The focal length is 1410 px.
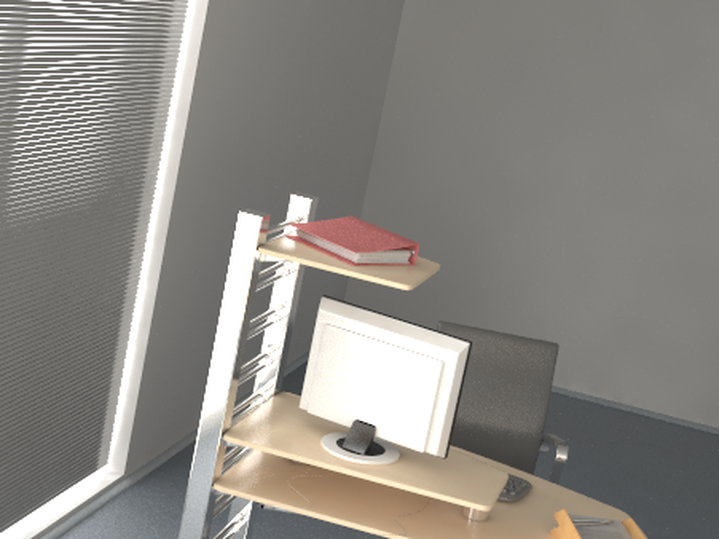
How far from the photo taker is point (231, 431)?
4382 mm

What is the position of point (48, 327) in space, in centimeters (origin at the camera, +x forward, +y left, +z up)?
(523, 110, -21)

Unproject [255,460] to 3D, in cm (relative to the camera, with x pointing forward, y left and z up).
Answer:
(462, 33, -61)

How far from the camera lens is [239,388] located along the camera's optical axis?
737cm

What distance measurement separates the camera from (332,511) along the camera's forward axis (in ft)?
14.2

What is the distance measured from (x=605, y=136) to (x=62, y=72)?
432 cm

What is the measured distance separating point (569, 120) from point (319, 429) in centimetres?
437

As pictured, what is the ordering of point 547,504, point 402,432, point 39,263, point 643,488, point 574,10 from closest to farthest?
point 402,432
point 547,504
point 39,263
point 643,488
point 574,10

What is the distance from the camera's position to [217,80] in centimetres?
599

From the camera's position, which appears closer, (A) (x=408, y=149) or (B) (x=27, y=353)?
(B) (x=27, y=353)

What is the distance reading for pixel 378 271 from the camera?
4195 mm

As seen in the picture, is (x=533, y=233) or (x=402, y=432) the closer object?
(x=402, y=432)

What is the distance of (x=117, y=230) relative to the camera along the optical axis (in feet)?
18.3

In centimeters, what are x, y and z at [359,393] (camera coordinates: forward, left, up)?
(440, 0, -38)

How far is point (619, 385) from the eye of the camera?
8.61 m

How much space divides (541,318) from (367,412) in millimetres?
4424

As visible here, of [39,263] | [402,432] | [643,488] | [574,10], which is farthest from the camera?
[574,10]

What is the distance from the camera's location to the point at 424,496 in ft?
15.0

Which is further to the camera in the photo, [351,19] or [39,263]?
[351,19]

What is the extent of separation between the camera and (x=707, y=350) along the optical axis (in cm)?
843

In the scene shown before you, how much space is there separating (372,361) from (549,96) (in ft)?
14.5

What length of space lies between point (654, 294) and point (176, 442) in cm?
325

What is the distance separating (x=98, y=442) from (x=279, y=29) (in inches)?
79.9
